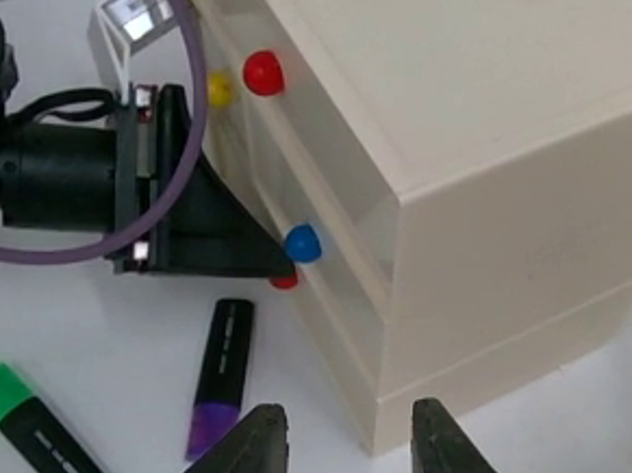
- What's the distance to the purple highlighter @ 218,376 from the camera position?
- 49.3 cm
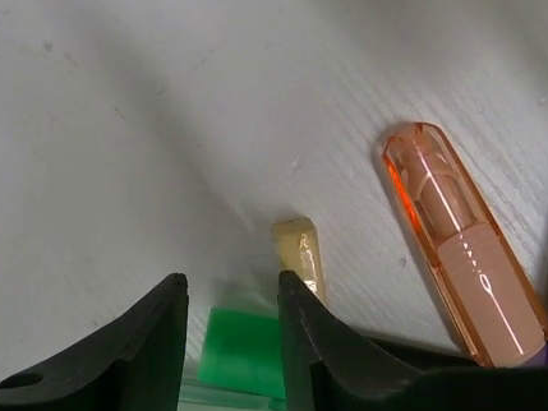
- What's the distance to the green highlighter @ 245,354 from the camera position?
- 16.1 cm
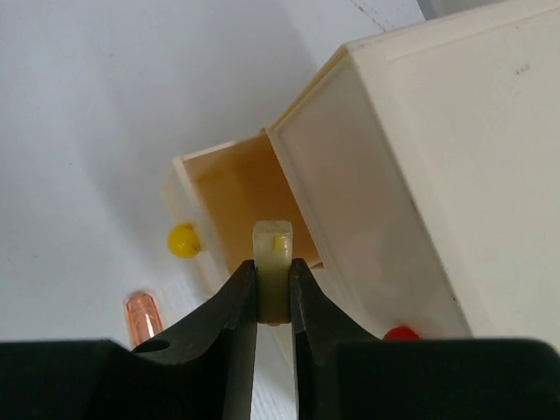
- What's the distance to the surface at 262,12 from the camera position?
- 39.3 cm
